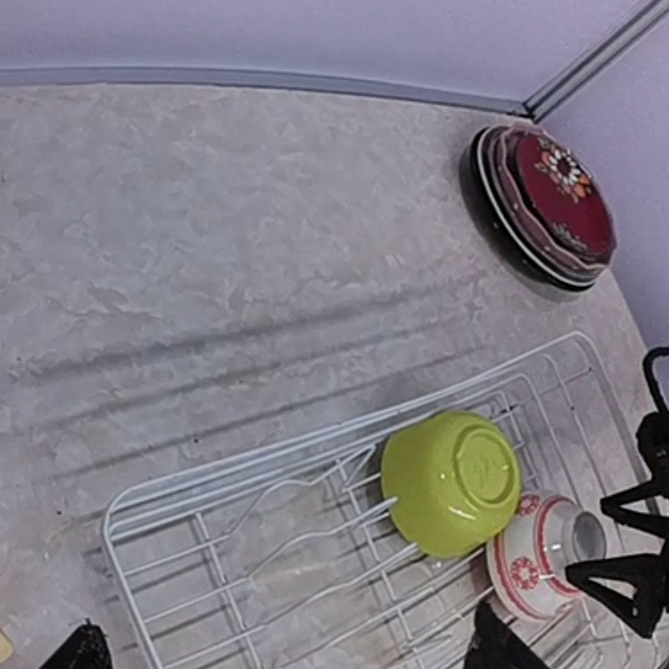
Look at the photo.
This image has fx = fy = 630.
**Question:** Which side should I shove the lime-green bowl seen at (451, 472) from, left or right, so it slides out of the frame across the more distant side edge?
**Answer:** right

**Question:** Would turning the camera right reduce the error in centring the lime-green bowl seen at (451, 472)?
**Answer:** yes

